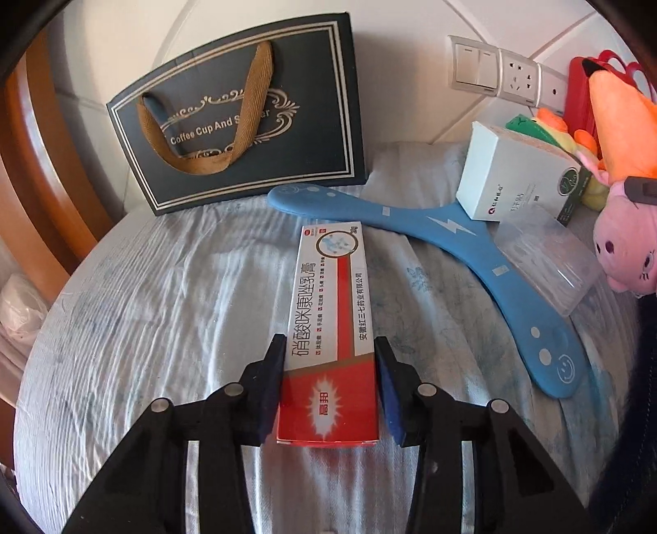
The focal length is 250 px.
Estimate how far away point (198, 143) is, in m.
0.207
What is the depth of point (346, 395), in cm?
8.7
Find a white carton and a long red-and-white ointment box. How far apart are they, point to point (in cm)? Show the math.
White carton: at (513, 185), depth ≈ 14.4 cm
Long red-and-white ointment box: at (333, 288), depth ≈ 12.3 cm
Difference across the image ≈ 15.8 cm
Depth difference = 14.4 - 12.3 = 2.1 cm
Total distance = √(difference across the image² + depth difference²) = √(15.8² + 2.1²) = 15.9 cm
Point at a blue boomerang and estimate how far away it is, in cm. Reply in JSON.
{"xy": [452, 230], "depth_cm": 16.2}
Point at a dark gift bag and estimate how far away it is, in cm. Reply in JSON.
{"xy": [246, 123], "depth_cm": 18.4}
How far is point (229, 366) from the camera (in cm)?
12.6
